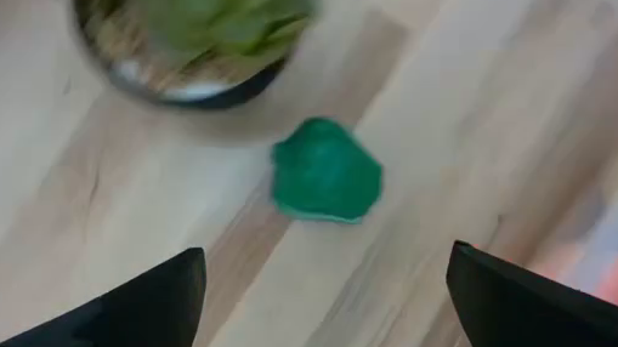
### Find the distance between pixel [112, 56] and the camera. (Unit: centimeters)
16.4cm.

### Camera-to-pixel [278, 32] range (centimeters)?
15.3cm.

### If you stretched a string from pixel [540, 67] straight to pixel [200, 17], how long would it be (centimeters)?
19.4cm.

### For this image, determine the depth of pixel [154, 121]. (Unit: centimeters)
21.9cm.

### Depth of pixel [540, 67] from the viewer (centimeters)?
23.5cm.

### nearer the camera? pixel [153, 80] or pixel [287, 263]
Pixel [153, 80].

